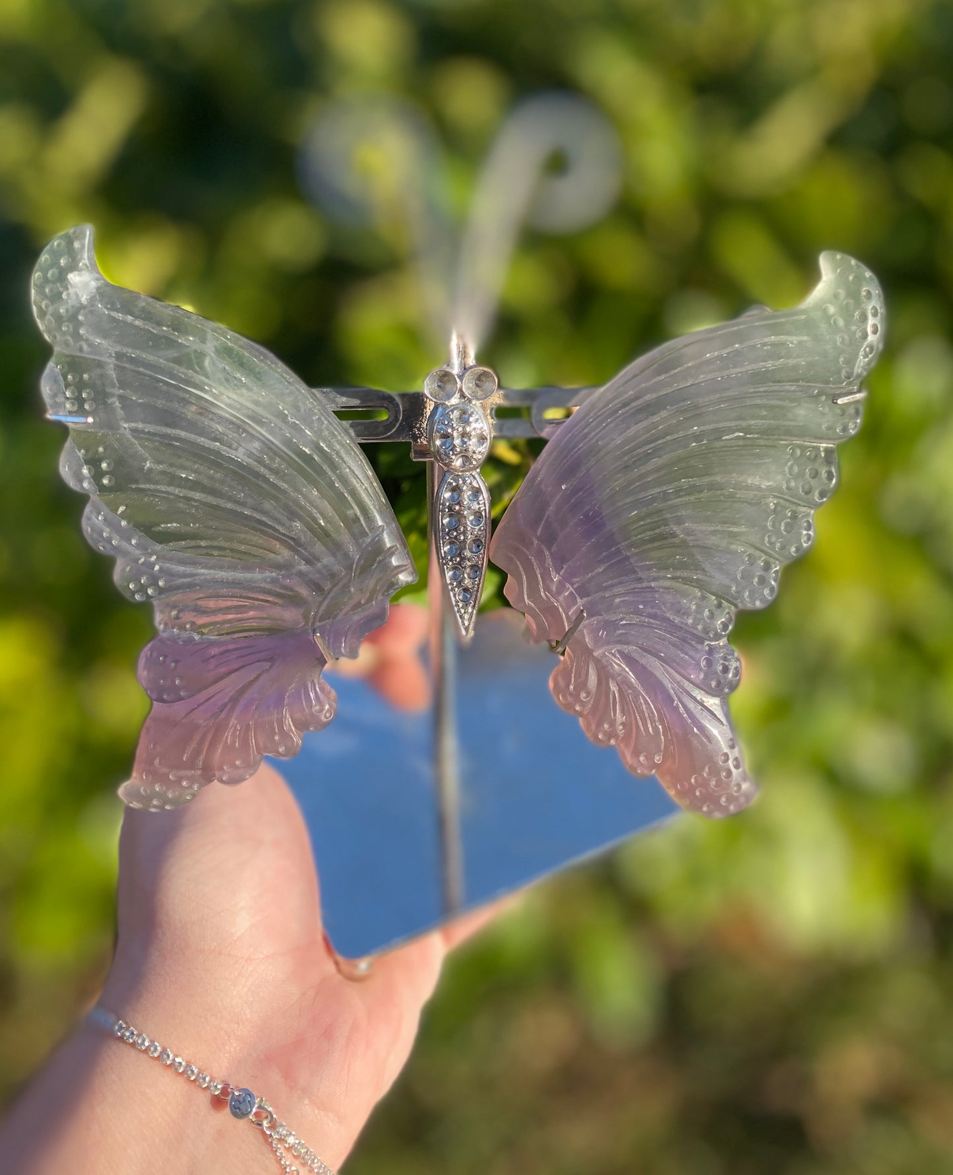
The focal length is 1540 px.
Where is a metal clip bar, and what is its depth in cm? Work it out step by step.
Location: (419, 408)
Opposite edges: (334, 410), (597, 389)
Apparent span = √((597 − 334)² + (410 − 389)²) = 264 px
True span ≈ 4.3 cm
Distance = focal length × true span / apparent span = 1540 × 4.3 / 264 = 25.1 cm
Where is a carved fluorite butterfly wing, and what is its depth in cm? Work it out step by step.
Location: (212, 522)
Opposite edges: (85, 226), (291, 752)
Apparent span = √((291 − 85)² + (752 − 226)²) = 565 px
True span ≈ 9.1 cm
Distance = focal length × true span / apparent span = 1540 × 9.1 / 565 = 24.8 cm
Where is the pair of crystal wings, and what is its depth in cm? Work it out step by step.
Location: (339, 550)
Opposite edges: (86, 521), (808, 521)
Apparent span = 808 − 86 = 722 px
True span ≈ 11.7 cm
Distance = focal length × true span / apparent span = 1540 × 11.7 / 722 = 25.0 cm
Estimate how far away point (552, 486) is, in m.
0.249
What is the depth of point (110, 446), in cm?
24.0
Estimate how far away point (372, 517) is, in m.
0.248
